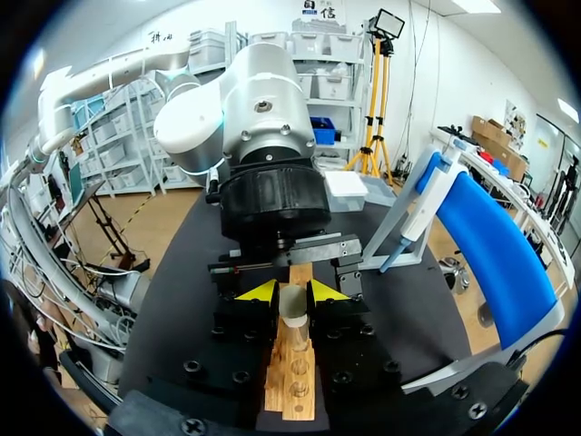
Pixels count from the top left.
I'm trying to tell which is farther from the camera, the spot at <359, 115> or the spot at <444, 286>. the spot at <359, 115>
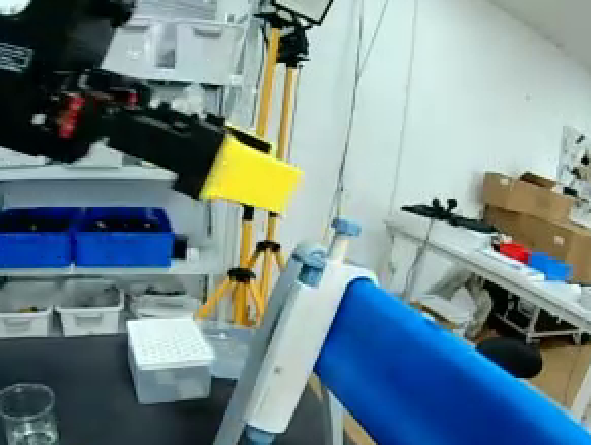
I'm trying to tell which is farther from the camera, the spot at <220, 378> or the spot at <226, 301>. the spot at <226, 301>
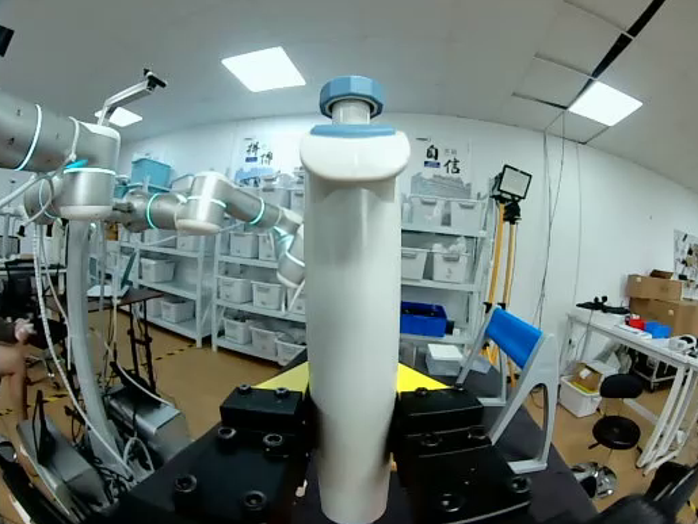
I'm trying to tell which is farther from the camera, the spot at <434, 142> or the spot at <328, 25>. the spot at <434, 142>
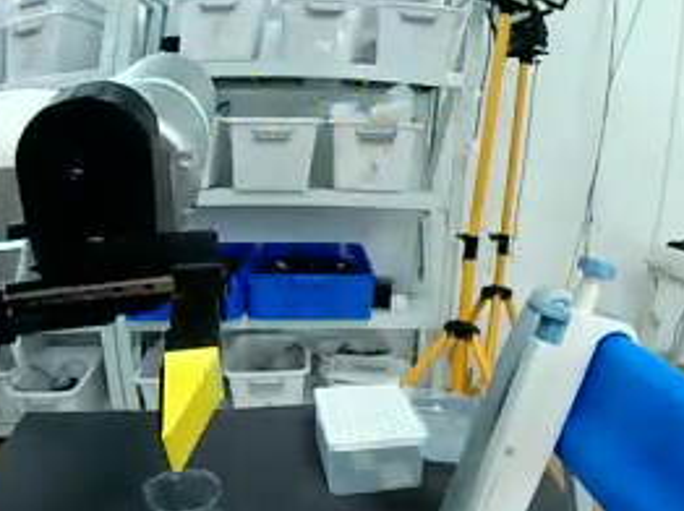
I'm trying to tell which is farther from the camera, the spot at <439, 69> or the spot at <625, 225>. the spot at <625, 225>
